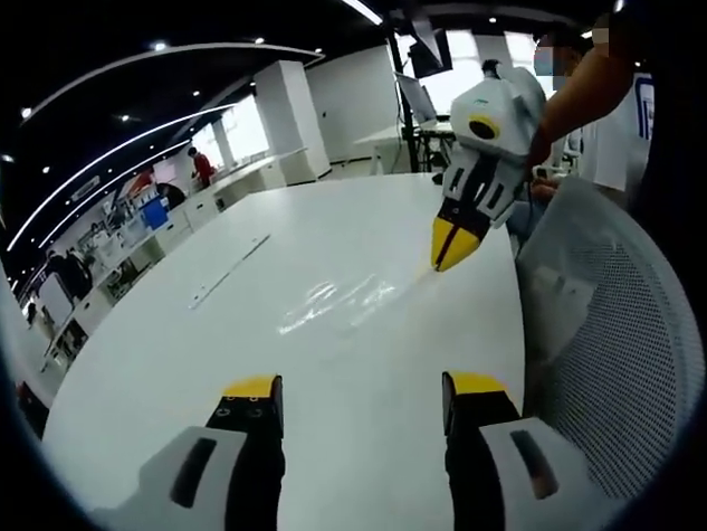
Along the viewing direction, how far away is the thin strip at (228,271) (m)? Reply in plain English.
It's 0.511 metres away.
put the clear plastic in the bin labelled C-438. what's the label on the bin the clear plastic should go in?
the bin is labelled C-438.
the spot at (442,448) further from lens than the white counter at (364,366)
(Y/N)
N
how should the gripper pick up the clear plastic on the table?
pinch a raised edge gently
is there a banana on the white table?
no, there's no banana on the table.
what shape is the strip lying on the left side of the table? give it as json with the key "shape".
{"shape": "long and thin"}
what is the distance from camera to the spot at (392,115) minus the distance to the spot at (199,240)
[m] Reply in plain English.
About 3.234 metres.
